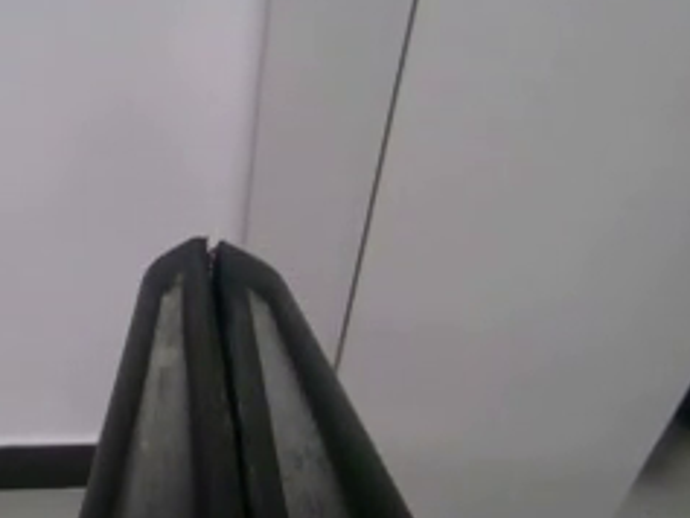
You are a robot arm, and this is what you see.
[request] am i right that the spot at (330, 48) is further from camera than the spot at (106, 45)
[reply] no
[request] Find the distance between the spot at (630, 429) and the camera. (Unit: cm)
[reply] 78.6
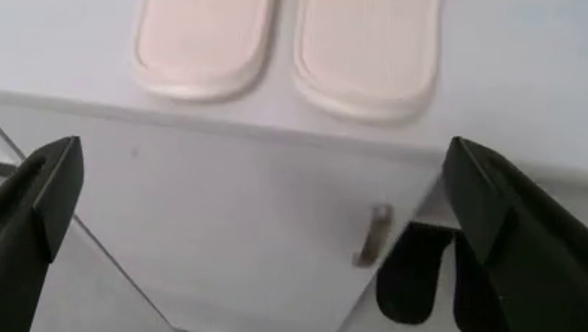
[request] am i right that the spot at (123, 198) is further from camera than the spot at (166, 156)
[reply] yes
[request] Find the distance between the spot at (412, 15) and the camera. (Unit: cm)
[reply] 27.7
